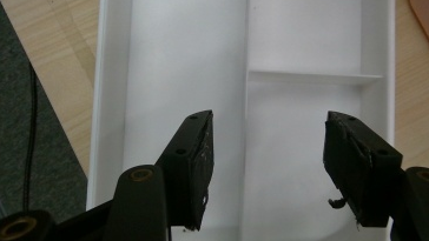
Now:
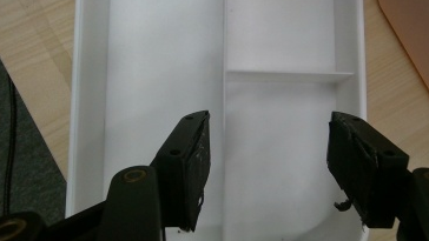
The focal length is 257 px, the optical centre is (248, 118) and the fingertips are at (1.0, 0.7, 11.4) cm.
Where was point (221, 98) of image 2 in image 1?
[242, 97]
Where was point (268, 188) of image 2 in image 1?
[286, 190]
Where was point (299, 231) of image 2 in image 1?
[318, 236]
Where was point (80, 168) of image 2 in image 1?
[100, 160]
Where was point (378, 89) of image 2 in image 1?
[405, 93]
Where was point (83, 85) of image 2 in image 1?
[105, 81]
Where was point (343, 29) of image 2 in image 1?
[371, 30]
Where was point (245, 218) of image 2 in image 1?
[262, 219]
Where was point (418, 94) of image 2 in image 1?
out of view
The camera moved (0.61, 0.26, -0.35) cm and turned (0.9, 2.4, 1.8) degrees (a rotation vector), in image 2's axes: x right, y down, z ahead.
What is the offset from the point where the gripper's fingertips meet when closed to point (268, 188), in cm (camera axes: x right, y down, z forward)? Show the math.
Same point in image 1: (286, 190)
Lens distortion: small
With the camera's turn undone = (286, 190) rotated by (-0.9, -2.4, -1.8) degrees = (278, 193)
Shift in x = 278 - 268 = 10 px
Pixels from centre = 278 - 248 = 30 px
Depth = (focal length · move right - pixels from centre · move ahead) / shift = (257 · 0.61 - 30 · (-0.35)) / 10 = (156.77 - (-10.5)) / 10 = 167.27 / 10 = 16.7 cm
Right of the camera = (x - centre x) · depth / focal length = (268 - 248) · 16.7 / 257 = 1.3 cm
Down from the camera = (y - centre y) · depth / focal length = (188 - 118) · 16.7 / 257 = 4.5 cm
Offset = (right, down, depth) - fingertips = (1.3, 4.5, 16.7) - (1.0, 0.7, 11.4) = (0.3, 3.8, 5.3) cm
If I closed now, would that point be between the fingertips? no
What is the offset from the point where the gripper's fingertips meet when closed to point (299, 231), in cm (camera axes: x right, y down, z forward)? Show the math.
Same point in image 1: (318, 236)
Lens distortion: small, but there's too little parallax to triangulate reliably
Depth by eye ≈ 16.4 cm
Right of the camera = (x - centre x) · depth / focal length = (299 - 248) · 16.4 / 257 = 3.3 cm
Down from the camera = (y - centre y) · depth / focal length = (231 - 118) · 16.4 / 257 = 7.2 cm
Offset = (right, down, depth) - fingertips = (3.3, 7.2, 16.4) - (1.0, 0.7, 11.4) = (2.3, 6.5, 5.0) cm
If I closed now, would that point be between the fingertips? no
